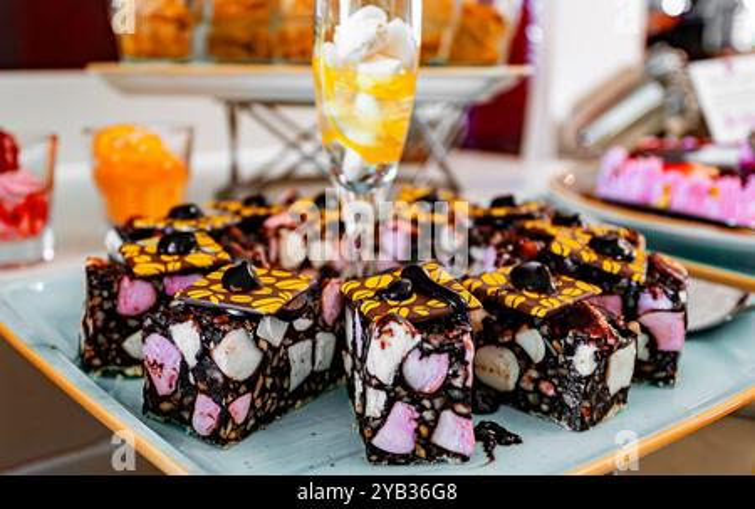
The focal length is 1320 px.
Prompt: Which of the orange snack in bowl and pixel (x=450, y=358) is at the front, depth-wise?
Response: Pixel (x=450, y=358).

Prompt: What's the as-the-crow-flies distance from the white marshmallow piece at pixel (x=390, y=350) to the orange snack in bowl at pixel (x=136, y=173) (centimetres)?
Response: 28.9 centimetres.

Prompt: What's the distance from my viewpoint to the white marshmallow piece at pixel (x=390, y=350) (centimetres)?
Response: 46.6 centimetres.

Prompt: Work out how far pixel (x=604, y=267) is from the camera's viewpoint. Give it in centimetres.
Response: 53.1 centimetres.

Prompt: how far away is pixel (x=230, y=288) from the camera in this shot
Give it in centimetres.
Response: 49.1 centimetres.

